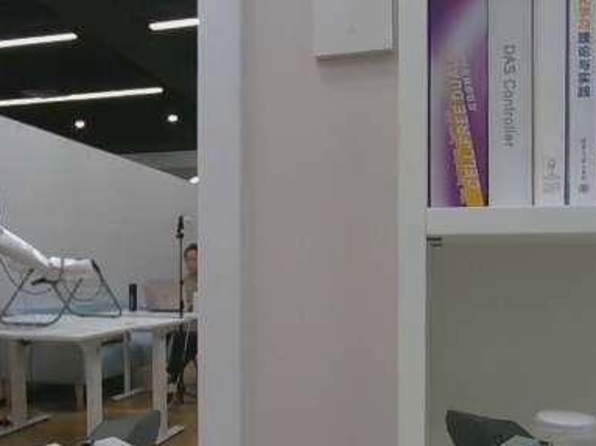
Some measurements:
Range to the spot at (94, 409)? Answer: 282.1 centimeters.
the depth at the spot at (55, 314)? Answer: 337.8 centimeters.
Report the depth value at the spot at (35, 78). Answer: 670.2 centimeters.
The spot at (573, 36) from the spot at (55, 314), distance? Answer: 338.9 centimeters.
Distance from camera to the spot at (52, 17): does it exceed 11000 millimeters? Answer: No.
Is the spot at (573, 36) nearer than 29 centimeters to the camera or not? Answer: No.
